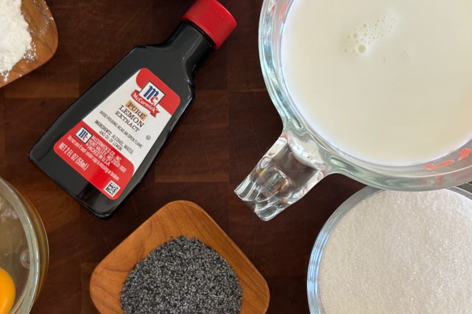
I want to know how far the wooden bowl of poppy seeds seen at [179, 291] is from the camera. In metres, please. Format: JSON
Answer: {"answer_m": 0.372}
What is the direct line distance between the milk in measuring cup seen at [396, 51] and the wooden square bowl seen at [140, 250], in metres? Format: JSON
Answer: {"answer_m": 0.156}
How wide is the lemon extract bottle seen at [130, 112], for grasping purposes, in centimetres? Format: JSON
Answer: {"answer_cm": 4.4}
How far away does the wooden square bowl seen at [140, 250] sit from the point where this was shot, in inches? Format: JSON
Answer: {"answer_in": 14.8}
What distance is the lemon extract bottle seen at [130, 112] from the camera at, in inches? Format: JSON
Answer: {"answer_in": 14.4}
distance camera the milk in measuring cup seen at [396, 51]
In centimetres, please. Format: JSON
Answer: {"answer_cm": 30.4}
